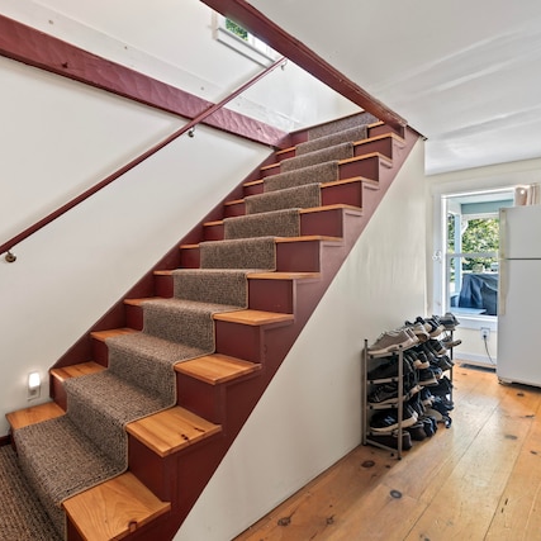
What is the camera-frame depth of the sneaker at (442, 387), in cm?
240.2
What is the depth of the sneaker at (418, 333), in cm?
211.5
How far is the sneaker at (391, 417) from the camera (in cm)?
200.6
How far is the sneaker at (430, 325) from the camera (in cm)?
233.8
